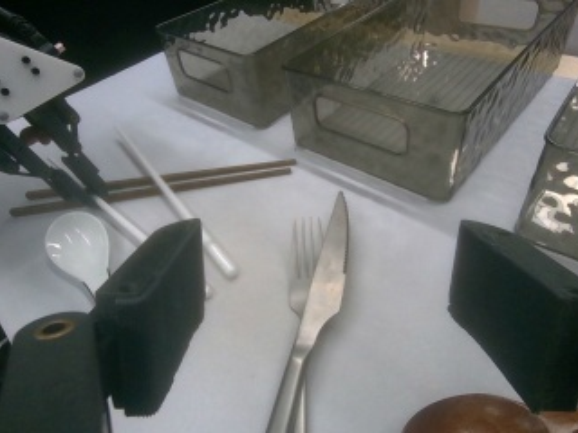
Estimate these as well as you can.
| distance from camera to the surface at (127,329) | 0.064 metres |
| distance from camera to the surface at (477,69) | 0.420 metres |
| distance from camera to the surface at (405,392) | 0.200 metres |
